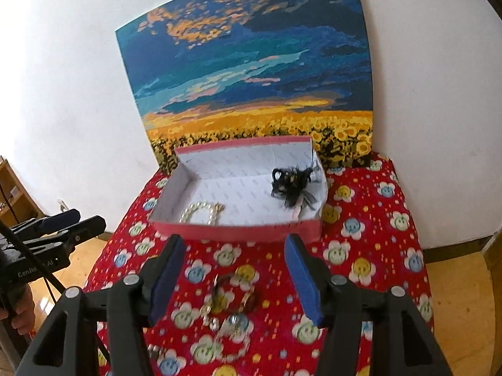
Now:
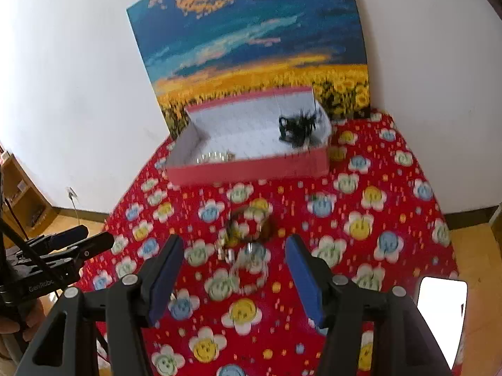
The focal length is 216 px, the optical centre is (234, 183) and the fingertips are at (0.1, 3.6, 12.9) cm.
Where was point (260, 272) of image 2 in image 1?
[242, 342]
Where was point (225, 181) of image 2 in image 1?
[213, 239]
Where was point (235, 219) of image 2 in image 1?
[221, 285]
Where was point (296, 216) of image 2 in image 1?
[282, 288]
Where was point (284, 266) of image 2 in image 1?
[265, 339]
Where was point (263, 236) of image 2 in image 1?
[247, 308]
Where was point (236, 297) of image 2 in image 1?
[219, 363]
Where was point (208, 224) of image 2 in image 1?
[195, 286]
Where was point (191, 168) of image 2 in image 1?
[178, 226]
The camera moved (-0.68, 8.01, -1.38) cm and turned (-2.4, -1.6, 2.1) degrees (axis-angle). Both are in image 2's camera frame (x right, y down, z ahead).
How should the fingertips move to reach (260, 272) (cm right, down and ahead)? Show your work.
Match in image 1: (242, 342)
Lens distortion: too large to triangulate
Depth ≈ 22.5 cm
Right of the camera ≈ 3.0 cm
Down from the camera ≈ 10.0 cm
From the fingertips = (right, down, depth) − fingertips = (3.0, 10.0, 22.5) − (0.1, 3.6, 12.9) = (2.9, 6.4, 9.6) cm
Is that point where the fingertips would close? no
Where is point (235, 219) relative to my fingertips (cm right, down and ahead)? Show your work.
Match in image 1: (221, 285)
Lens distortion: too large to triangulate
Depth ≈ 29.4 cm
Right of the camera = (x − centre x) × depth ÷ focal length = (235 − 234) × 29.4 ÷ 216 = 0.1 cm
Down from the camera = (y − centre y) × depth ÷ focal length = (219 − 183) × 29.4 ÷ 216 = 4.9 cm
From the fingertips = (right, down, depth) − fingertips = (0.1, 4.9, 29.4) − (0.1, 3.6, 12.9) = (0.0, 1.3, 16.5) cm
Is that point where the fingertips would close? no
